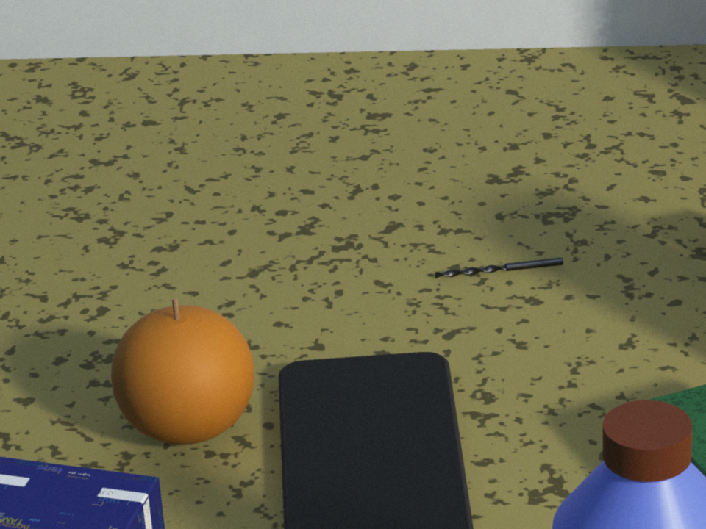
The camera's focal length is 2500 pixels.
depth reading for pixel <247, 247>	124 cm
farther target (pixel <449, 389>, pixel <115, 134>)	pixel <115, 134>
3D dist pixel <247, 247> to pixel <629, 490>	44 cm
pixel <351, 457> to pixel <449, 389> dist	7 cm
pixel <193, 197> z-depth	129 cm
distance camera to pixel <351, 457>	107 cm
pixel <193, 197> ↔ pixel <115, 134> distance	9 cm
